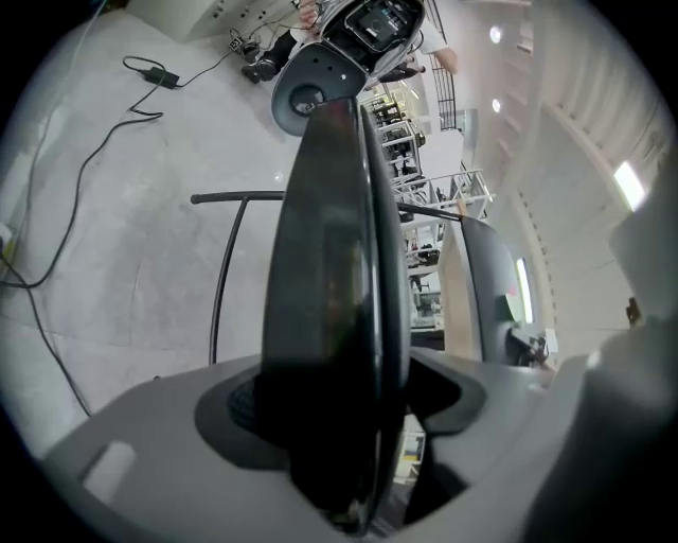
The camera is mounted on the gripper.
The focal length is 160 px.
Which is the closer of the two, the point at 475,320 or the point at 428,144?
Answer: The point at 475,320 is closest.
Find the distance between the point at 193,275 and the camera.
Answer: It's roughly 0.506m from the lens.
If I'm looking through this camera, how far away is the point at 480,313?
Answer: Looks like 0.448m.
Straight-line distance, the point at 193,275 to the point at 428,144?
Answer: Close to 8.482m.
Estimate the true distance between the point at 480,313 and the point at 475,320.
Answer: Somewhere around 0.041m.
